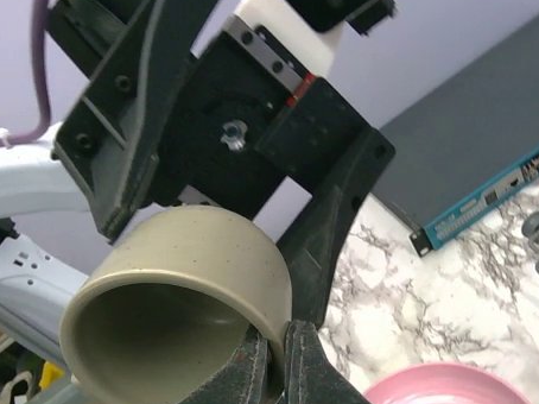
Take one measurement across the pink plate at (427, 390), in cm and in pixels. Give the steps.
True size ≈ 13.4 cm
Edge pixels: (368, 389), (517, 391)
Size in pixels = sqrt((517 - 368)^2 + (391 - 389)^2) = 149 px
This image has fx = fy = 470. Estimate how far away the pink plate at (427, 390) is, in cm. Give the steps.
Depth = focal length * true size / size in pixels = 470 * 13.4 / 149 = 42.3 cm
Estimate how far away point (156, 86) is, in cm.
17.2
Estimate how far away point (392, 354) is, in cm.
54.7
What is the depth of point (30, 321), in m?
0.718
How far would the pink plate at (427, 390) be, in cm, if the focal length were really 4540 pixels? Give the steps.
Depth = focal length * true size / size in pixels = 4540 * 13.4 / 149 = 408.3 cm
